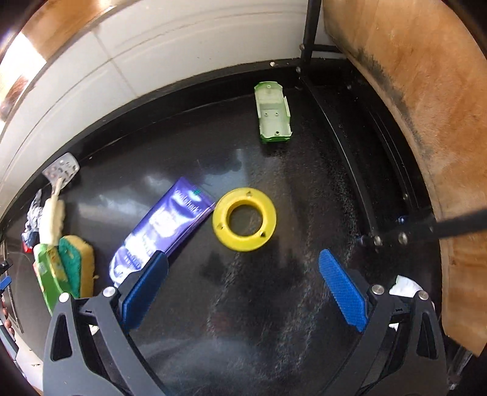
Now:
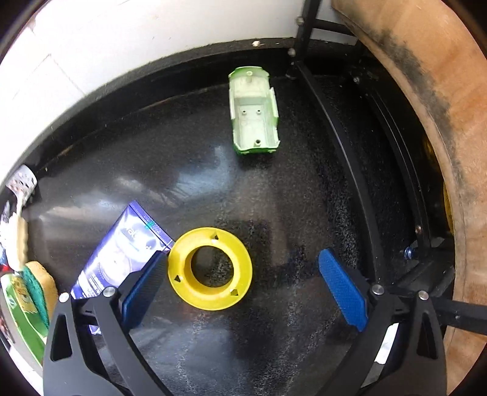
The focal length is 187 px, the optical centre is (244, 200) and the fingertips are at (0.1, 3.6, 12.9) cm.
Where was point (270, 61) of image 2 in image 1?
[283, 77]
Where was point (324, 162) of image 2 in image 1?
[325, 148]
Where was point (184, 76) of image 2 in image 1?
[220, 87]
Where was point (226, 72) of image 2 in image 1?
[252, 85]
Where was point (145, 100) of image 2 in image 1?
[189, 104]
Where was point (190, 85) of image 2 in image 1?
[224, 95]
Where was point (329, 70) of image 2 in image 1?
[328, 82]
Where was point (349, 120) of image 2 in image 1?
[345, 118]
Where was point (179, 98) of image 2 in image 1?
[215, 104]
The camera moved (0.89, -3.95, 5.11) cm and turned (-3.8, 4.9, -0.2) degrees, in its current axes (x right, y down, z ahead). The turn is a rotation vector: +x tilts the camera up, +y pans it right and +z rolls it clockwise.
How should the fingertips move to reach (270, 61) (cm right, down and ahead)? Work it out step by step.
In image 1: (283, 77)
Lens distortion: too large to triangulate
Estimated depth: about 13.8 cm
Right of the camera: about 2.4 cm
Down from the camera: about -13.0 cm
From the fingertips = (right, down, depth) - fingertips = (2.4, -13.0, 13.8) - (0.1, 3.6, 12.9) = (2.3, -16.6, 0.9) cm
Between the fingers? no
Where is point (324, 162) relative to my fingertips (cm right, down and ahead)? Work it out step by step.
In image 1: (325, 148)
Lens distortion: too large to triangulate
Estimated depth: about 14.3 cm
Right of the camera: about 6.6 cm
Down from the camera: about -3.1 cm
From the fingertips = (right, down, depth) - fingertips = (6.6, -3.1, 14.3) - (0.1, 3.6, 12.9) = (6.5, -6.7, 1.4) cm
Between the fingers? no
